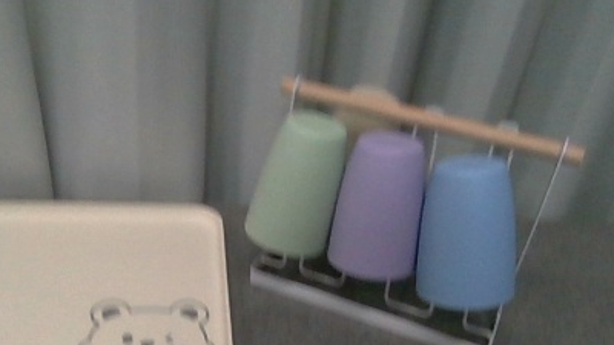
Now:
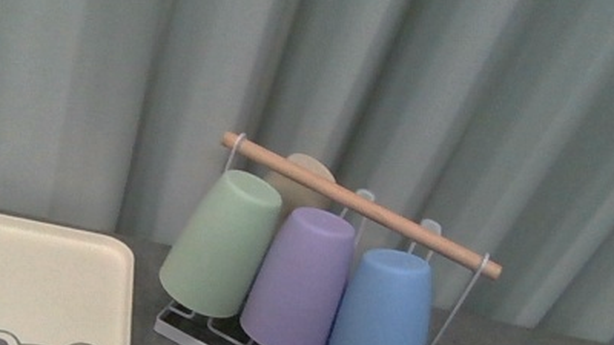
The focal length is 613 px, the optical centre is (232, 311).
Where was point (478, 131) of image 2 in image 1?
[551, 24]
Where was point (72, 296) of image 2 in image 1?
[171, 263]
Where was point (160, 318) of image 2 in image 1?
[253, 268]
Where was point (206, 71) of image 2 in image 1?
[259, 29]
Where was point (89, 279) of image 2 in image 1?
[185, 247]
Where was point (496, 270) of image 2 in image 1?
[579, 153]
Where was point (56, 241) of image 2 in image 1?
[150, 219]
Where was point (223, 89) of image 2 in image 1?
[278, 42]
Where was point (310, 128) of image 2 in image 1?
[371, 61]
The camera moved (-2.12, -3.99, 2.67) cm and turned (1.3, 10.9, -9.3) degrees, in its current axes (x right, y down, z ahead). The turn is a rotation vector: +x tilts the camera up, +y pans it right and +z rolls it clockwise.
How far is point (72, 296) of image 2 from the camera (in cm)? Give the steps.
Same point in image 1: (171, 263)
Lens distortion: small
Without the rotation = (171, 263) rotated by (-1.3, -10.9, 9.3) degrees = (58, 256)
Parallax in y = 256 - 296 = -40 px
Pixels from centre = 256 - 311 = -55 px
Depth = (focal length * move down - pixels from centre * move ahead) / parallax = (613 * (-3.99) - (-55) * 2.67) / (-40) = (-2445.87 - (-146.85)) / (-40) = -2299.02 / (-40) = 57.5 cm
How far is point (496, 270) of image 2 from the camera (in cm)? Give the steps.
Same point in image 1: (579, 153)
Lens distortion: small
Without the rotation = (579, 153) rotated by (-1.3, -10.9, 9.3) degrees = (455, 224)
Parallax in y = 224 - 270 = -46 px
Pixels from centre = 224 - 311 = -87 px
Depth = (focal length * move down - pixels from centre * move ahead) / parallax = (613 * (-3.99) - (-87) * 2.67) / (-46) = (-2445.87 - (-232.29)) / (-46) = -2213.58 / (-46) = 48.1 cm
